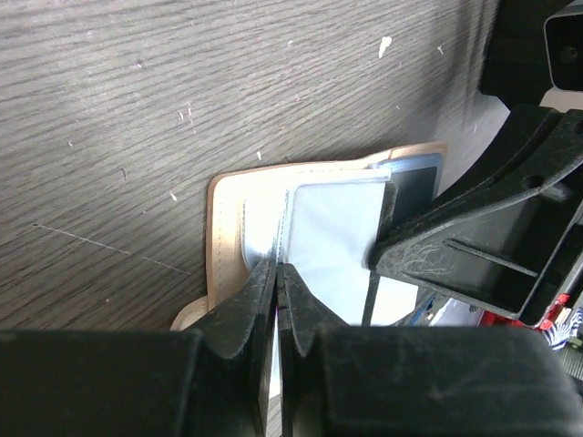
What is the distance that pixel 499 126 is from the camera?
1.238 feet

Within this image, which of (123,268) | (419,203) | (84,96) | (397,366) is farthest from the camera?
(419,203)

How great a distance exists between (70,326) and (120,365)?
7.9 cm

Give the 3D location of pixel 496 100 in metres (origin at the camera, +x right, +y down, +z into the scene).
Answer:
(0.173, -0.100, 0.338)

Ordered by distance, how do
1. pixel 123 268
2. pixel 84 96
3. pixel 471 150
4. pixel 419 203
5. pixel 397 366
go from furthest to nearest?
pixel 471 150, pixel 419 203, pixel 123 268, pixel 84 96, pixel 397 366

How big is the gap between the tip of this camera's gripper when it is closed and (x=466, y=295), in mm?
101

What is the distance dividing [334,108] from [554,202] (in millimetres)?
112

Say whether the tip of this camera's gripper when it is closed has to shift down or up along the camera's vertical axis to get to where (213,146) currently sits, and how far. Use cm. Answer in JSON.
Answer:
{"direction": "up", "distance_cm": 4.0}

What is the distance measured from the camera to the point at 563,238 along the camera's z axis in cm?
18.1

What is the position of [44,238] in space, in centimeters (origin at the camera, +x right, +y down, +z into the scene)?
(-5.5, 0.5, 8.5)

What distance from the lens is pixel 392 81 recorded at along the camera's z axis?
0.607 ft

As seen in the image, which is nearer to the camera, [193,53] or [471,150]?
[193,53]

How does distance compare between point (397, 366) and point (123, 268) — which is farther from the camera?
point (123, 268)

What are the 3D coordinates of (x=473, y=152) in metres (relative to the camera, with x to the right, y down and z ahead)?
(0.154, -0.056, 0.338)

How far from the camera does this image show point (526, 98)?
27.2 cm

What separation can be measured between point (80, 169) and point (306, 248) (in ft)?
0.297

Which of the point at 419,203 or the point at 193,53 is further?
the point at 419,203

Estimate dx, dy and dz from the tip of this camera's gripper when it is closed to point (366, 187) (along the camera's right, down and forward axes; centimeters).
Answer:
(3.9, -3.2, 1.8)

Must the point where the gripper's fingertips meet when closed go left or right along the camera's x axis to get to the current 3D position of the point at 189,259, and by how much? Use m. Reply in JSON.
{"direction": "left", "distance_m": 0.024}

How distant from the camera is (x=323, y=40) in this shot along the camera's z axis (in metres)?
0.137

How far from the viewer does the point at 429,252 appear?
180 millimetres

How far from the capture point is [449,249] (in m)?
0.183

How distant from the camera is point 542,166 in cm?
17.8

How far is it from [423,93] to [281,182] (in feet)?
0.401

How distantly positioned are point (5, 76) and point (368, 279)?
0.160 m

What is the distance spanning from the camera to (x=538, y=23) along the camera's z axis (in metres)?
0.254

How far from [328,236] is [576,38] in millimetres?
164
